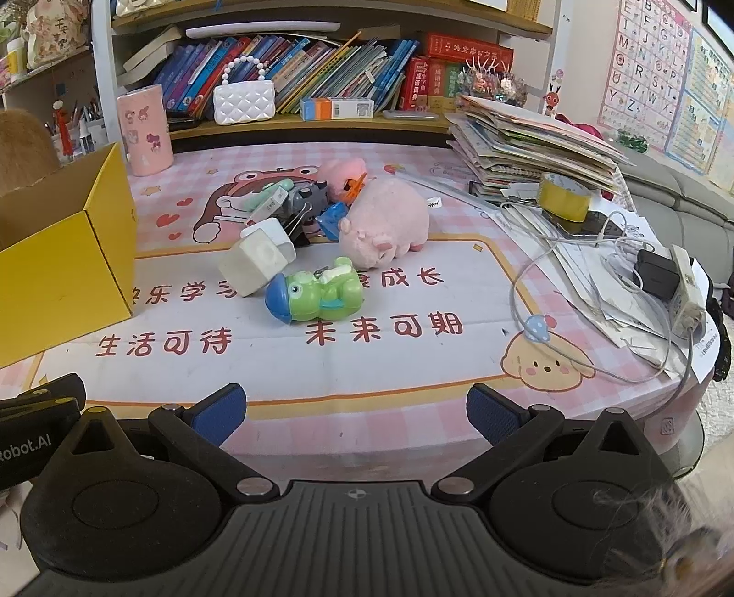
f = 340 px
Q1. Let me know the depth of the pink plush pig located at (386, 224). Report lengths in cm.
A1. The camera is 30.2 centimetres from the pink plush pig located at (386, 224).

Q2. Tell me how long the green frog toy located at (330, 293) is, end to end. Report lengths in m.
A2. 0.076 metres or so.

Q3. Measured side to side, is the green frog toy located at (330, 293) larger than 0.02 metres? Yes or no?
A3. Yes

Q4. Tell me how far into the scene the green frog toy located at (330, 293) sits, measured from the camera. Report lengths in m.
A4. Somewhere near 0.268 metres.

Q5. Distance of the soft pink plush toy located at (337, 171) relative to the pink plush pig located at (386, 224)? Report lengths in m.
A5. Around 0.144 metres.

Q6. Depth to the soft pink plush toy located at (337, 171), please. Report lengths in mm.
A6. Roughly 400 millimetres from the viewpoint.

